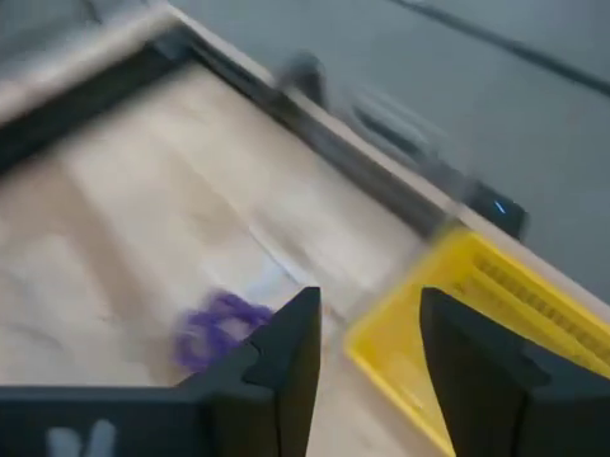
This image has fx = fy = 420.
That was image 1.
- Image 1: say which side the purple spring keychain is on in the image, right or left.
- left
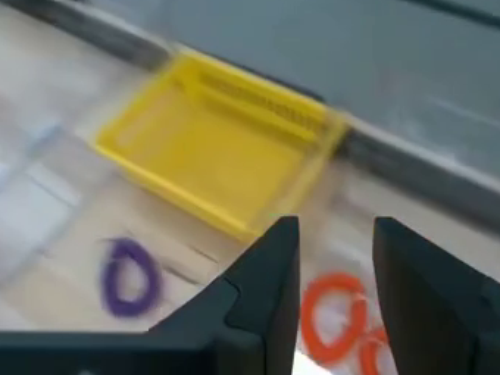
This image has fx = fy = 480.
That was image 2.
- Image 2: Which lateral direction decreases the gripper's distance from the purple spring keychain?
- left
